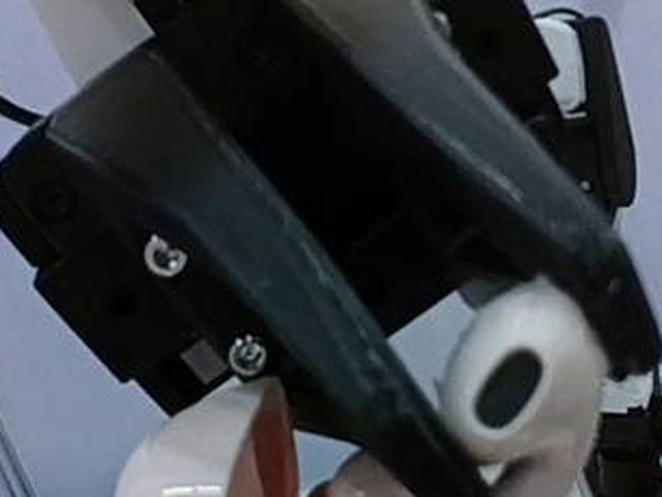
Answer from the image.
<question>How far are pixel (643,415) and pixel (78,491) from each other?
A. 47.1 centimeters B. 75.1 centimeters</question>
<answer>B</answer>
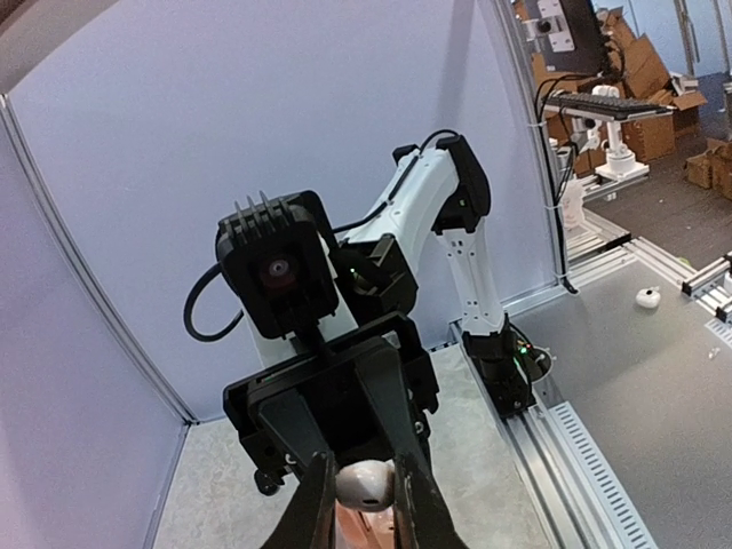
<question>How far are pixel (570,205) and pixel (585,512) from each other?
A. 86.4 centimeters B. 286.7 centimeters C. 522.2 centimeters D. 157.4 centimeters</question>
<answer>A</answer>
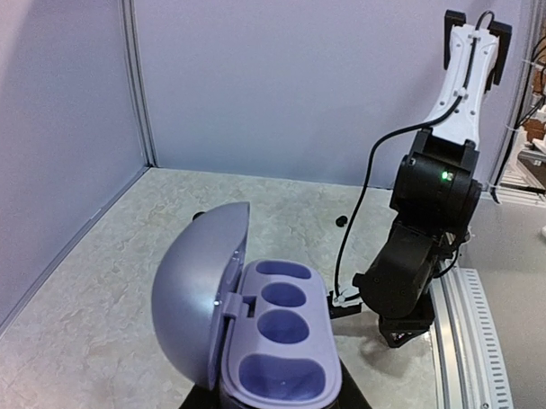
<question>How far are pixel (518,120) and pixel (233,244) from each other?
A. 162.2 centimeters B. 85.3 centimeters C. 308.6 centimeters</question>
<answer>B</answer>
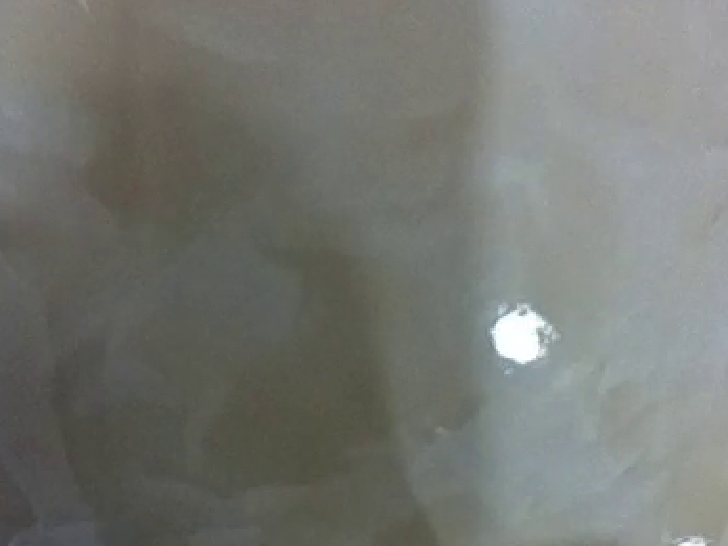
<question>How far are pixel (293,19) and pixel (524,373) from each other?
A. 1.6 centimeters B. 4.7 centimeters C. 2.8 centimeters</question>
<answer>B</answer>
